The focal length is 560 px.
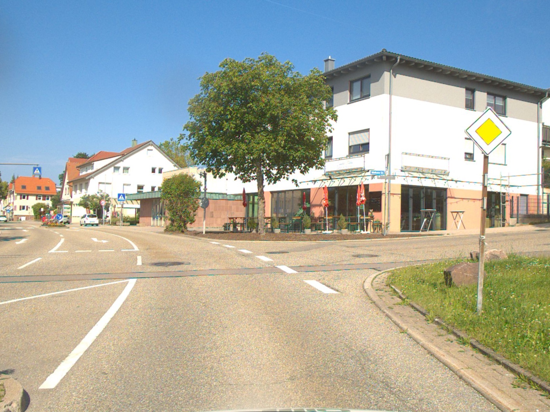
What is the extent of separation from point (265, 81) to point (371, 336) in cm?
1892

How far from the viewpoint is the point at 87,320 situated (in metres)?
7.64

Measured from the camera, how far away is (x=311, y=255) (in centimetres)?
1734

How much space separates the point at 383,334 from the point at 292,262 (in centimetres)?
876

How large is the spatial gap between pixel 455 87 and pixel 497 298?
26.7 metres

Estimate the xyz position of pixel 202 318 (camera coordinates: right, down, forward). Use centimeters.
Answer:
(-102, 150, 781)

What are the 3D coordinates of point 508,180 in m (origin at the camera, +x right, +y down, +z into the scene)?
(14.46, -1.49, 34.26)

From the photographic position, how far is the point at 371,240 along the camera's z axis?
2343cm

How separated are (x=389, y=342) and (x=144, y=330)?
3.06 meters

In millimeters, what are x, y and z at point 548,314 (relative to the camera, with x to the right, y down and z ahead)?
(3252, 1228, 6593)

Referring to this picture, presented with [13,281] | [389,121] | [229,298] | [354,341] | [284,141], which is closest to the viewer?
[354,341]

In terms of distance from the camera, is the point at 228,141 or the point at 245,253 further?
the point at 228,141

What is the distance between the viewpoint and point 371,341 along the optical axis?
6389 mm

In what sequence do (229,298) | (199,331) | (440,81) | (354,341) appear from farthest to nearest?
1. (440,81)
2. (229,298)
3. (199,331)
4. (354,341)

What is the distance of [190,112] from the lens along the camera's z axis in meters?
25.4

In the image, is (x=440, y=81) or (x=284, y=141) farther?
(x=440, y=81)

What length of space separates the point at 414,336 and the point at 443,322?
0.71 metres

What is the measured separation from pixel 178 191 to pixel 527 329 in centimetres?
3035

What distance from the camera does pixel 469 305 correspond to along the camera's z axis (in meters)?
7.28

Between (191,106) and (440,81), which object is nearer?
(191,106)

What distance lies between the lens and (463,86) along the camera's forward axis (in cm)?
3228

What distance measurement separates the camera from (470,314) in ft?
22.4

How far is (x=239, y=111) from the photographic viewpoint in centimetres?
2569
